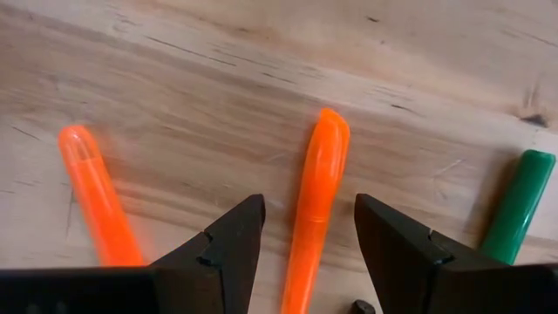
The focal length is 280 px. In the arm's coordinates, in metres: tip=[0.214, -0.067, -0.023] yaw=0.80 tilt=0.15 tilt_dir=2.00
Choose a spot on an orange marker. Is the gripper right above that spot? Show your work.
Orange marker: at (326, 153)
Spot straight below the gripper: (312, 205)
Error right in the picture ≈ 0.002 m
Error up in the picture ≈ 0.022 m
Picture right, in the arm's axes = (cos(yaw), sin(yaw)) = (cos(0.80), sin(0.80)) = (0.697, 0.717)
Picture up, in the arm's axes = (-sin(yaw), cos(yaw)) = (-0.717, 0.697)
Move = error right × picture right + error up × picture up = 0.002 × (0.697, 0.717) + 0.022 × (-0.717, 0.697) = (-0.014, 0.017) m
New position = tip + move = (0.214, -0.067) + (-0.014, 0.017) = (0.200, -0.050) m
Length of the move = √((-0.014)² + 0.017²) = 0.022 m
Lined up (within 0.02 m)? 0.022 ≥ 0.02, so no
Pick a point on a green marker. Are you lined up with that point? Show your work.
Green marker: at (502, 242)
Spot straight below the gripper: (312, 205)
Error right in the picture ≈ 0.075 m
Error up in the picture ≈ -0.015 m
Picture right, in the arm's axes = (cos(yaw), sin(yaw)) = (cos(0.80), sin(0.80)) = (0.697, 0.717)
Picture up, in the arm's axes = (-sin(yaw), cos(yaw)) = (-0.717, 0.697)
Move = error right × picture right + error up × picture up = 0.075 × (0.697, 0.717) + (-0.015) × (-0.717, 0.697) = (0.063, 0.043) m
New position = tip + move = (0.214, -0.067) + (0.063, 0.043) = (0.277, -0.024) m
Length of the move = √(0.063² + 0.043²) = 0.076 m
Lined up (within 0.02 m)? 0.076 ≥ 0.02, so no
